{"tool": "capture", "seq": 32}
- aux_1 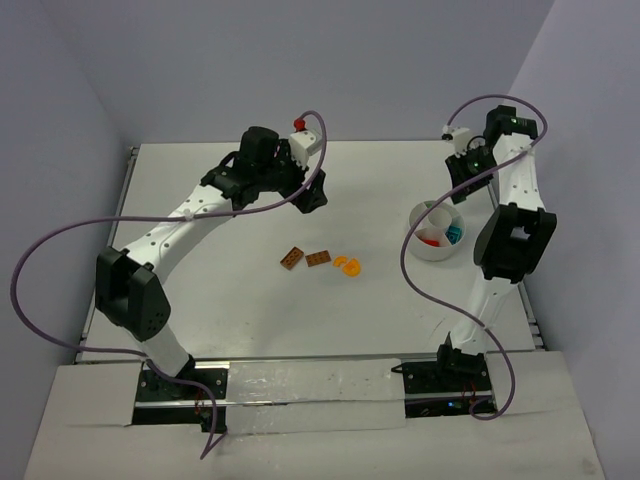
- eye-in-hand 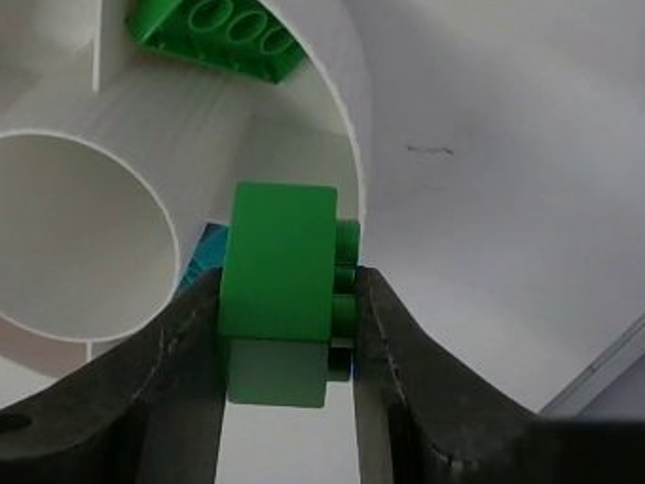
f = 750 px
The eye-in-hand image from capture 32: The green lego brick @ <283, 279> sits 135 mm from the camera.
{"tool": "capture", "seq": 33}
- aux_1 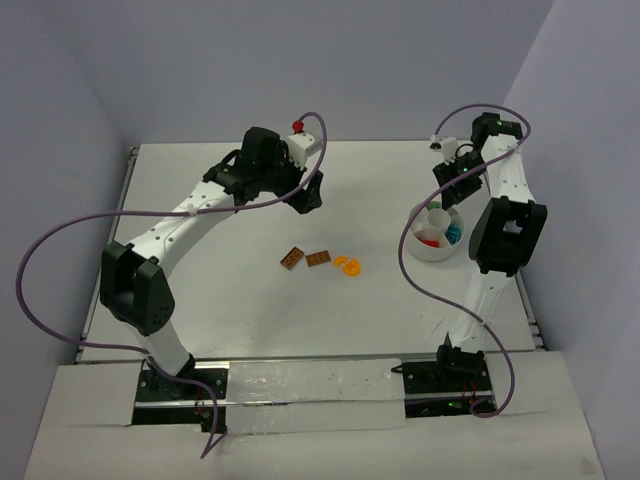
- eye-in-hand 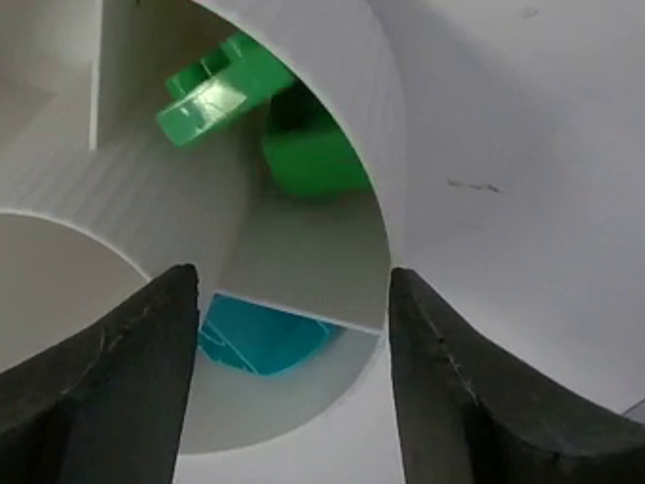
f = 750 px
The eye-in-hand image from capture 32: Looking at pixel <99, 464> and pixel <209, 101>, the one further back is pixel <209, 101>.
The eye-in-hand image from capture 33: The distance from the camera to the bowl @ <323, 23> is 164 mm.
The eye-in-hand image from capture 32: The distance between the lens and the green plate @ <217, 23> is 202 mm.
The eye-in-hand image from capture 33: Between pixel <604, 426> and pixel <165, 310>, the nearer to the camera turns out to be pixel <604, 426>.
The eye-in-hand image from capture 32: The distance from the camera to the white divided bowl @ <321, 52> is 183 mm.
